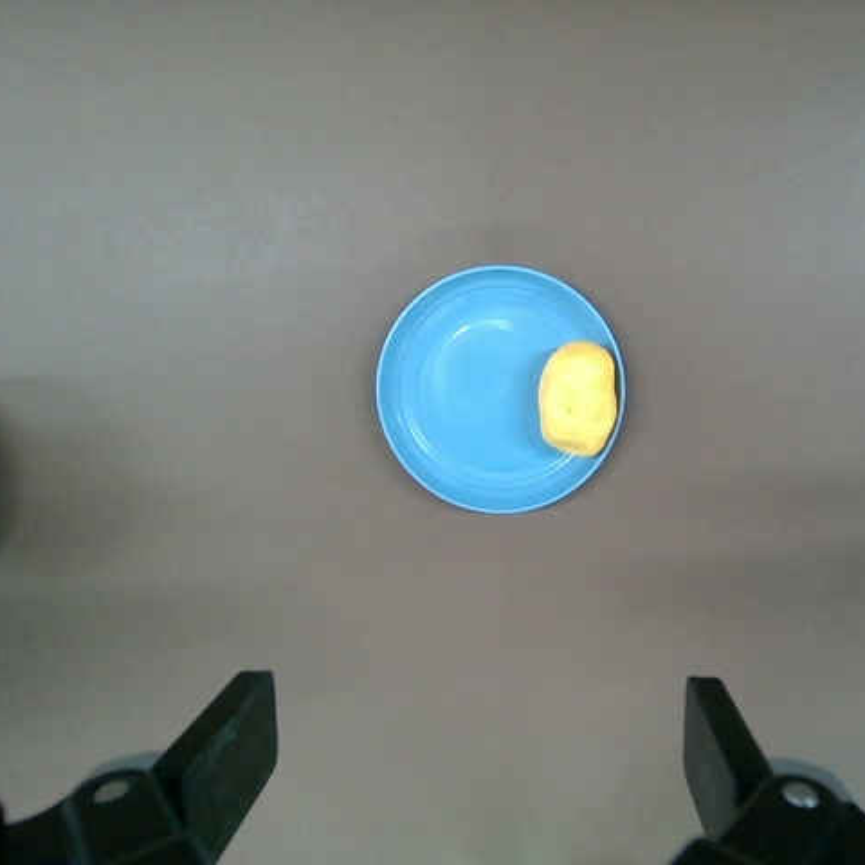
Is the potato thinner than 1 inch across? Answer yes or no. no
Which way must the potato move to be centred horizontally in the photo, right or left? left
